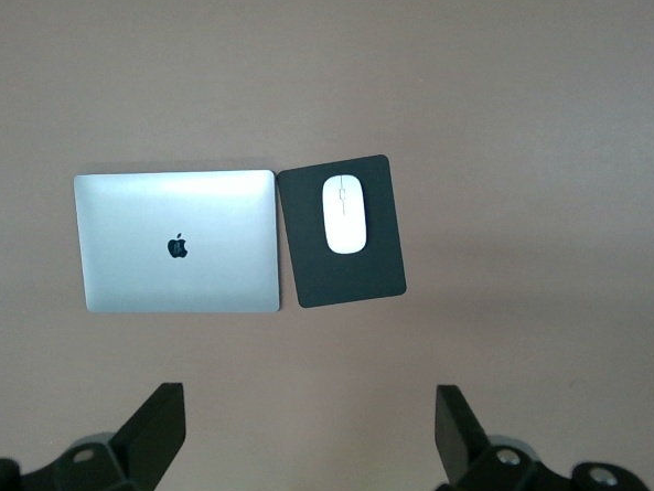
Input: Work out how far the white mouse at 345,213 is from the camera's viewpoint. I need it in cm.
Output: Approximately 60.9 cm
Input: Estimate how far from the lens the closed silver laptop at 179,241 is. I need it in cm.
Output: Approximately 64.1 cm
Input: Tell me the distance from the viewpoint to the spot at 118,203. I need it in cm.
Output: Approximately 64.2 cm
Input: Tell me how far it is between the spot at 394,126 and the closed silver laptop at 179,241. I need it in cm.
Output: Approximately 35.8 cm
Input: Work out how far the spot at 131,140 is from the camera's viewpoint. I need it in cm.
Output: Approximately 63.5 cm
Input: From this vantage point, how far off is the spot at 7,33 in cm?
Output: Approximately 62.8 cm
